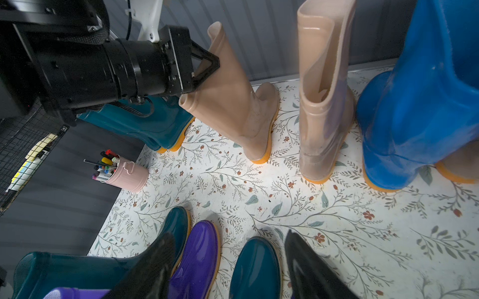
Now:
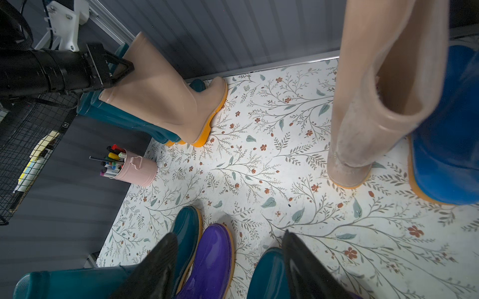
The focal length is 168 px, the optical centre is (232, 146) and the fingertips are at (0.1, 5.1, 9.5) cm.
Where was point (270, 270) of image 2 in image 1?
[251, 257]
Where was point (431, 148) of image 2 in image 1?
[372, 145]
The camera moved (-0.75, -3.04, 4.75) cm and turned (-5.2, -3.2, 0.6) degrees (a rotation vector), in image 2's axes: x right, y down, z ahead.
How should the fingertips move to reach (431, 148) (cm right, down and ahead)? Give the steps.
Match in image 1: (372, 145)
Lens distortion: small
With the camera's turn undone = (372, 145) rotated by (5.2, 3.2, -0.6) degrees = (389, 128)
Parallax in x = 389 − 431 = -42 px
Pixels from centre = 389 − 232 = 157 px
Depth = (focal length × move right − pixels from centre × move ahead) ÷ parallax = (168 × (-0.75) − 157 × 4.75) ÷ (-42) = (-126 − 745.75) ÷ (-42) = -871.75 ÷ (-42) = 20.8 cm
Right of the camera ≈ 24.8 cm
Down from the camera ≈ 0.2 cm
From the fingertips = (right, down, depth) − fingertips = (24.8, 0.2, 20.8) − (0.1, 5.1, 9.5) = (24.7, -4.9, 11.3) cm
Between the fingers? no
